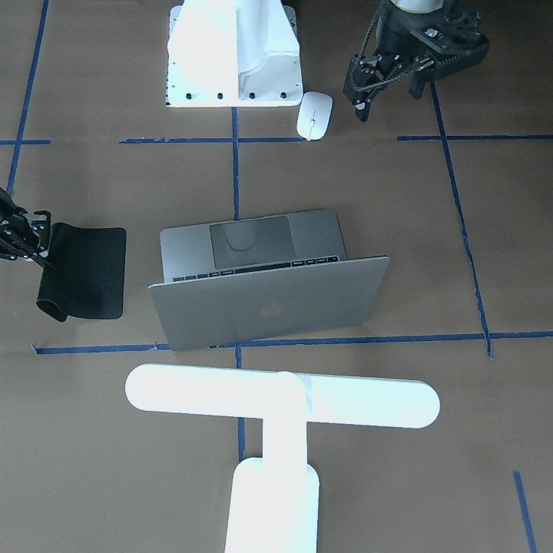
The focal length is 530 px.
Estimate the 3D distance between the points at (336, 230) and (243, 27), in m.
0.397
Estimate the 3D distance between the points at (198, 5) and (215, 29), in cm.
4.8
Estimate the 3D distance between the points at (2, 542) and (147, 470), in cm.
20.4
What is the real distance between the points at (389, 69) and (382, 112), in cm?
38.1
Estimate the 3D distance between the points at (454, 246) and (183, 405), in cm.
63.0
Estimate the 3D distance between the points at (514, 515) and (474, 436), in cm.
11.5
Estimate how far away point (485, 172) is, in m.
0.995
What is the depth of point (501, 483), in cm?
76.2
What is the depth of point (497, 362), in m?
0.844
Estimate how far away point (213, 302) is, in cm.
69.2
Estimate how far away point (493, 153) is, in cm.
101.4
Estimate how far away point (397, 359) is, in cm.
84.0
